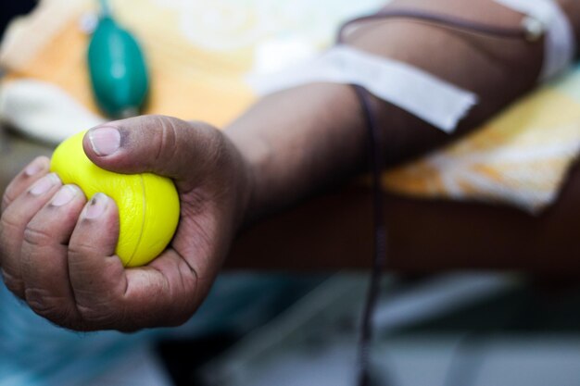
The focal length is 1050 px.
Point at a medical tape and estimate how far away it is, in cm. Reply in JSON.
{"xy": [378, 82], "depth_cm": 67.5}
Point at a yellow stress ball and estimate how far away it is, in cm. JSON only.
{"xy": [130, 198], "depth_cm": 50.5}
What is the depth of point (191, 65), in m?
0.77
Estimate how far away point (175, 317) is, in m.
0.53
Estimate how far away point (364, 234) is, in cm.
68.3
